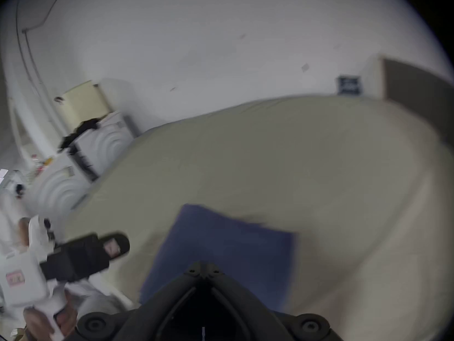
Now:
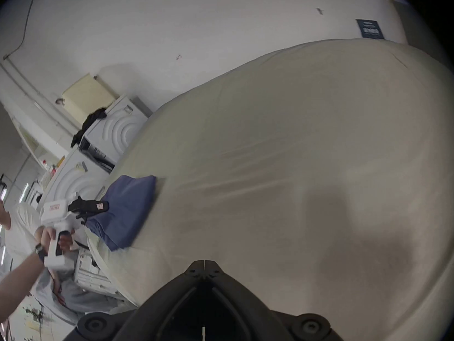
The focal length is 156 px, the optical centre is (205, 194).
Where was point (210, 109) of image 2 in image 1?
[188, 148]
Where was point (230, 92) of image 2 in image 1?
[207, 136]
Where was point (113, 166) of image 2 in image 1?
[96, 176]
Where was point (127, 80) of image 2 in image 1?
[123, 97]
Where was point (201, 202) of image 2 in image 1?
[168, 221]
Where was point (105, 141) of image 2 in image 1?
[94, 151]
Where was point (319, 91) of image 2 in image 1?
[269, 150]
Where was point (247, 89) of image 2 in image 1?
[219, 137]
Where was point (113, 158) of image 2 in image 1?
[98, 169]
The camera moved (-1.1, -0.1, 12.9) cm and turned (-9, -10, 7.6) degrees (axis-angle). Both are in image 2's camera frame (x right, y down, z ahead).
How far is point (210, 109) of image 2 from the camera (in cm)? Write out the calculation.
Match in image 1: (188, 148)
Lens distortion: too large to triangulate
Depth ≈ 46.1 cm
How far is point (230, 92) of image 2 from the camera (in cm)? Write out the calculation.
Match in image 1: (207, 136)
Lens distortion: too large to triangulate
Depth ≈ 45.7 cm
